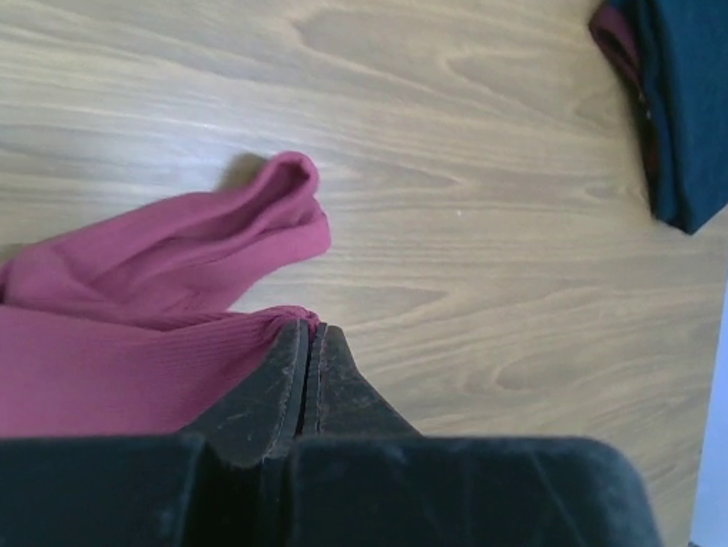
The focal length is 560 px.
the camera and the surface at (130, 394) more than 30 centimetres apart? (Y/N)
N.

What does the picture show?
A dark gripper holds the edge of a pinkish-purple cloth on a wood-grain surface, with a folded dark blue fabric item at the upper right.

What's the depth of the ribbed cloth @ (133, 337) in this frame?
21 centimetres.

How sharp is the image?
Somewhat soft and slightly blurry

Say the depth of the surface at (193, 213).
25 centimetres.

